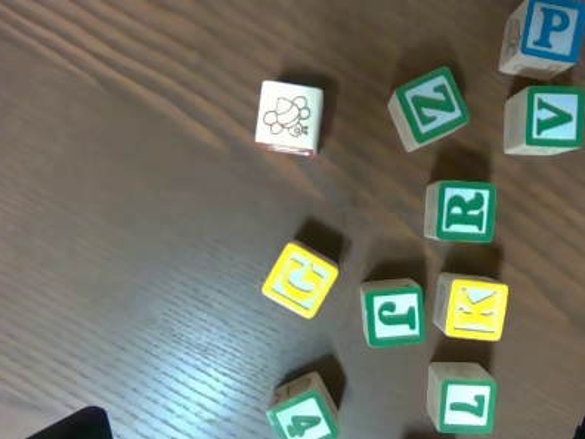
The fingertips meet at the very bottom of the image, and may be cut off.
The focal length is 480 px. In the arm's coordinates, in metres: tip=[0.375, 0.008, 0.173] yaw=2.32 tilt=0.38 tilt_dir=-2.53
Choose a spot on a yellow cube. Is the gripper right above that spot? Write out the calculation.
Yellow cube: pixel (302, 275)
Spot straight below the gripper: (321, 308)
Offset right in the image ≈ -0.010 m
Offset up in the image ≈ 0.017 m
Image right, in the arm's axes = (cos(yaw), sin(yaw)) = (cos(2.32), sin(2.32)) = (-0.681, 0.732)
Image up, in the arm's axes = (-sin(yaw), cos(yaw)) = (-0.732, -0.681)
Move = offset right * image right + offset up * image up = -0.010 * (-0.681, 0.732) + 0.017 * (-0.732, -0.681) = (-0.006, -0.019) m
New position = tip + move = (0.375, 0.008) + (-0.006, -0.019) = (0.369, -0.011) m
Distance to move = sqrt((-0.006)^2 + (-0.019)^2) = 0.01992 m
Lined up (within 0.02 m)? 0.01992 < 0.02, so yes
